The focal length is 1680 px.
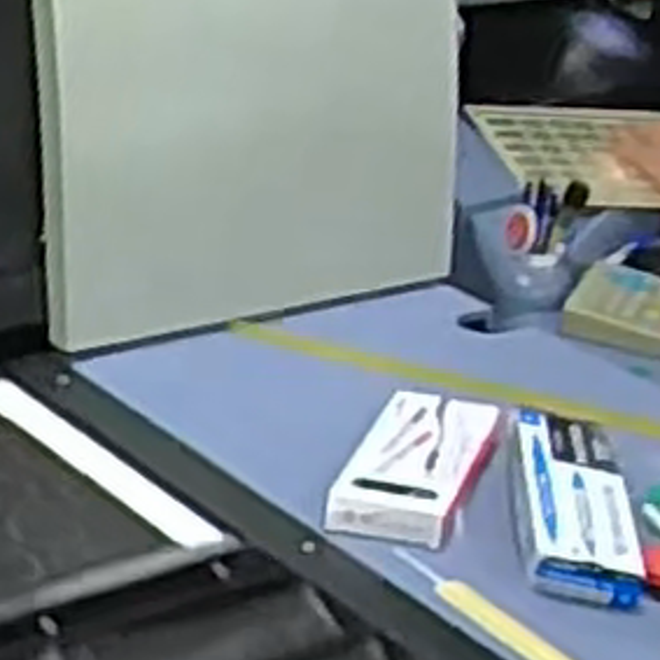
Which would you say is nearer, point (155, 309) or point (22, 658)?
point (22, 658)

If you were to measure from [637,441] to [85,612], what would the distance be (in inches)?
16.54

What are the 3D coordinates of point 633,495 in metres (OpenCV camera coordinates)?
(0.195, 0.106, 1.066)

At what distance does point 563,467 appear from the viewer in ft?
3.504

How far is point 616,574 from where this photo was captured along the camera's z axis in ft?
3.189

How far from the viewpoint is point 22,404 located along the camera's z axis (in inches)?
46.02

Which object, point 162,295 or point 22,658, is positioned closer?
point 22,658

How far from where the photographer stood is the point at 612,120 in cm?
244.3

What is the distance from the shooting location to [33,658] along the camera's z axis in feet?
2.868

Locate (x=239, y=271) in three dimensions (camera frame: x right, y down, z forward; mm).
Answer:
(-74, -47, 1380)

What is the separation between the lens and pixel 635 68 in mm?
2431

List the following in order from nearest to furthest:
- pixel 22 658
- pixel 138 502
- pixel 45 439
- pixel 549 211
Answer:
1. pixel 22 658
2. pixel 138 502
3. pixel 45 439
4. pixel 549 211

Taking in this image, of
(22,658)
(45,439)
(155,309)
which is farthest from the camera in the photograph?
(155,309)

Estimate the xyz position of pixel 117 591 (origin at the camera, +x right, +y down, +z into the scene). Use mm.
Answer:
(-114, 140, 897)

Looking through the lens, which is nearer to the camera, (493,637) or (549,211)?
(493,637)

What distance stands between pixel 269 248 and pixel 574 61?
1290 mm

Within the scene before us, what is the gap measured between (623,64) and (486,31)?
0.349 m

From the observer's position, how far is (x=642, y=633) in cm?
93.3

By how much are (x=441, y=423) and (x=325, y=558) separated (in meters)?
0.176

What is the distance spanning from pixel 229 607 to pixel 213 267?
52.9 cm

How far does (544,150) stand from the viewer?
2.229 metres

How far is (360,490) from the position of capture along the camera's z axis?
1.005m

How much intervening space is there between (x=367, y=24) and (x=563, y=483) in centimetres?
48.6
